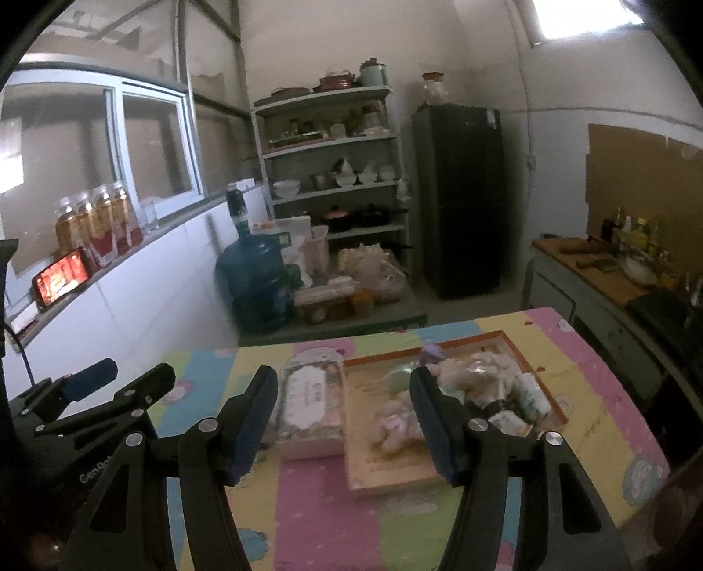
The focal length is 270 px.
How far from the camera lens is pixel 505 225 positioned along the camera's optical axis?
174.0 cm

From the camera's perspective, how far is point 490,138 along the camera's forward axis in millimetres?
1399

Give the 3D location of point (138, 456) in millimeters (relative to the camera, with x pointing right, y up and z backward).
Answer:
(-67, -50, -57)

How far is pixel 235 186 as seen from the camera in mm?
1291

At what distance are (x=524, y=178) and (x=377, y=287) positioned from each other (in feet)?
4.902

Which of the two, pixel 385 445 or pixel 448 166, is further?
pixel 448 166

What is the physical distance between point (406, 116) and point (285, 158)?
1.045 meters

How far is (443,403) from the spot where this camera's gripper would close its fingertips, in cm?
5.1

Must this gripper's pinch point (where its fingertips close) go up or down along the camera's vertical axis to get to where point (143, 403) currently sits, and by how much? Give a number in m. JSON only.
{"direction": "down", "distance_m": 0.019}

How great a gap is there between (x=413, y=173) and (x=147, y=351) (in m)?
2.142

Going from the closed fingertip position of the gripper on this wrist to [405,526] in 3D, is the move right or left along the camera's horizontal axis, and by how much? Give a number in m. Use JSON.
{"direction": "right", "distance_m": 0.065}

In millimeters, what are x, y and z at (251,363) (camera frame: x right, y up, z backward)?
(-187, -125, -511)

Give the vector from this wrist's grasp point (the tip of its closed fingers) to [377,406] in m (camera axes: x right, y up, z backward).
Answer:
(0.046, -0.121, -0.251)

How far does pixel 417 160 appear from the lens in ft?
6.194

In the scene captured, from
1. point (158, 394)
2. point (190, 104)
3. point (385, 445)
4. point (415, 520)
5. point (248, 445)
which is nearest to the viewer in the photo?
point (248, 445)

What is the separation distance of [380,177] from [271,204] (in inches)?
31.26

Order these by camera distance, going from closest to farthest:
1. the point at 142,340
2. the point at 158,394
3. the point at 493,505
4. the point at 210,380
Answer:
the point at 493,505 < the point at 158,394 < the point at 210,380 < the point at 142,340

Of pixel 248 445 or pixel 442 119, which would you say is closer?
pixel 248 445

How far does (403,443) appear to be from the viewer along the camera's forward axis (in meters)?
0.297

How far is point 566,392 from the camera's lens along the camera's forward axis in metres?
0.307

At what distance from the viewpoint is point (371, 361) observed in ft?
1.441

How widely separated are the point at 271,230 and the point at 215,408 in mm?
1031

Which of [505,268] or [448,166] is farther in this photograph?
[505,268]

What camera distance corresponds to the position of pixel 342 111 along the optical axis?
1.777 meters

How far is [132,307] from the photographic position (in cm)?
50.5

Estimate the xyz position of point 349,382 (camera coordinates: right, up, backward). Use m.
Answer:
(0.006, -0.132, -0.429)

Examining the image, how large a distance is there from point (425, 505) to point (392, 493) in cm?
4.3
